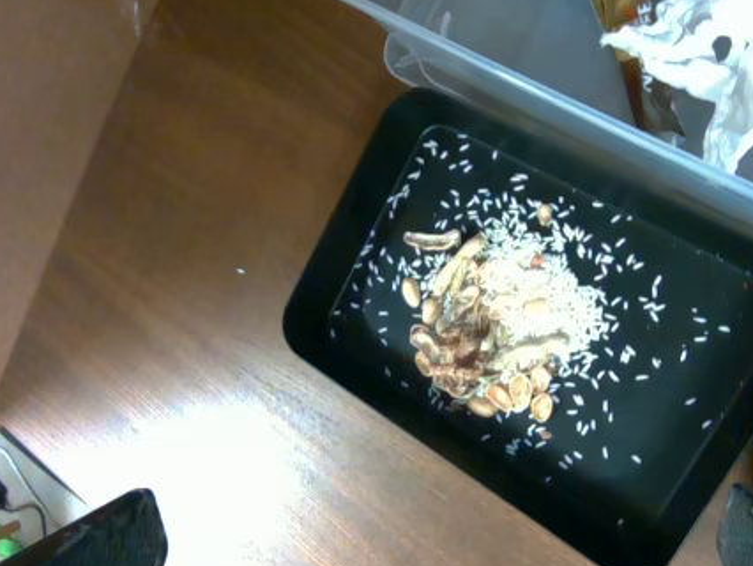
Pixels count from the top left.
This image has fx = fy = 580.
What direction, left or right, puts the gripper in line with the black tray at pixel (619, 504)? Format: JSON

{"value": "right"}

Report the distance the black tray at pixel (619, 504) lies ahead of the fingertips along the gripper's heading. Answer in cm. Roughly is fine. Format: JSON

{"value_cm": 19}

